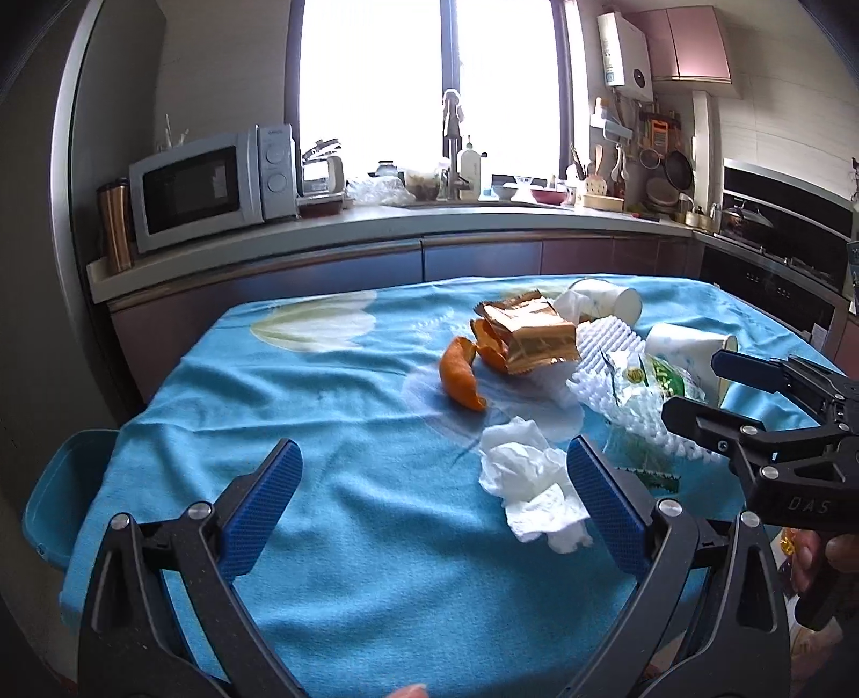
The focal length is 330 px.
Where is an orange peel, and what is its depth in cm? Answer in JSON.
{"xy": [455, 366], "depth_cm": 23.5}
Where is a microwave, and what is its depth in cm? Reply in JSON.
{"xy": [221, 182], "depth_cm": 58.3}
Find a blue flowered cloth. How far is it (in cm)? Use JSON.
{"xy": [392, 573], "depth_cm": 12.4}
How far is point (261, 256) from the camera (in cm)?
56.0
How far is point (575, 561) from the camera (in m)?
0.121
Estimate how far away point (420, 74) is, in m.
1.055
